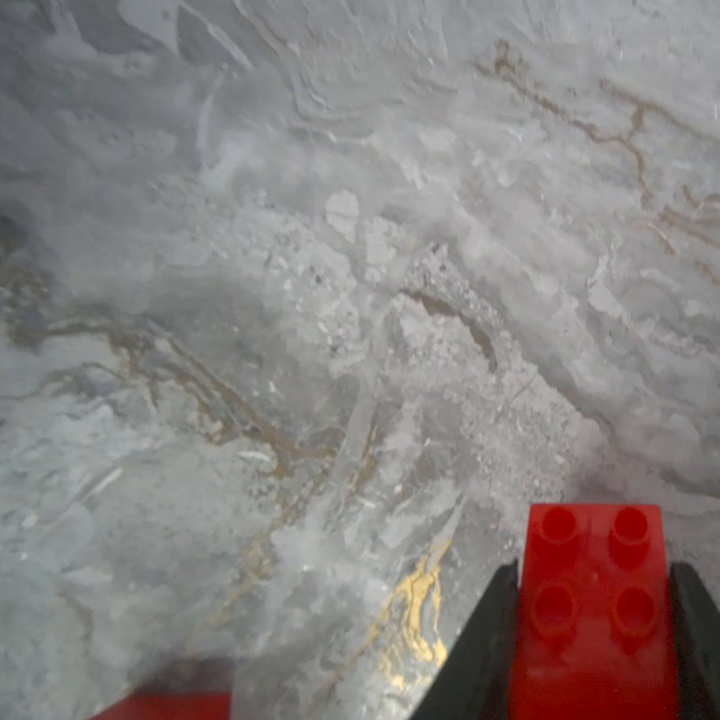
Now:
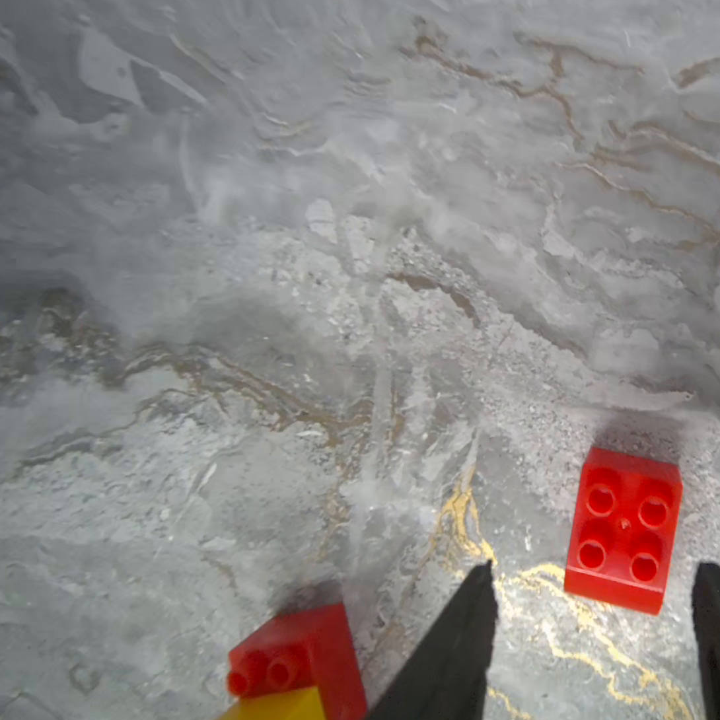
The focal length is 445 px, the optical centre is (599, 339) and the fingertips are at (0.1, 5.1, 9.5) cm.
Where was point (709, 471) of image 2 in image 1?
out of view
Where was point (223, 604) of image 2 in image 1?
[64, 664]
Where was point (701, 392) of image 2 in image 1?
out of view
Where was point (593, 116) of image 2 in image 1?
[667, 177]
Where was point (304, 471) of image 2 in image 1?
[232, 502]
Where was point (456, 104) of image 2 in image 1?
[523, 131]
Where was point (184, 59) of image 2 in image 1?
[240, 19]
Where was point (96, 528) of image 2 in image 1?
out of view
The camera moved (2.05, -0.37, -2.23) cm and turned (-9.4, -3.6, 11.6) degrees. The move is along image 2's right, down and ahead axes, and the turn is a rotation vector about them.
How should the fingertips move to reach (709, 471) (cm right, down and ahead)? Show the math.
In image 1: out of view, so can't triangulate
Estimated depth ≈ 15.5 cm
Right of the camera ≈ 3.8 cm
Down from the camera ≈ 4.3 cm
Offset = (right, down, depth) - fingertips = (3.8, 4.3, 15.5) - (0.1, 5.1, 9.5) = (3.7, -0.8, 6.0) cm
Between the fingers? no
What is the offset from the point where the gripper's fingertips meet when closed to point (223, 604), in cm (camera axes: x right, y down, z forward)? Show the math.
In image 1: (64, 664)
Lens distortion: small, but non-square pixels can throw off triangulation
Estimated depth ≈ 17.6 cm
Right of the camera ≈ -14.9 cm
Down from the camera ≈ 9.8 cm
Offset = (right, down, depth) - fingertips = (-14.9, 9.8, 17.6) - (0.1, 5.1, 9.5) = (-15.0, 4.7, 8.1) cm
Between the fingers? no
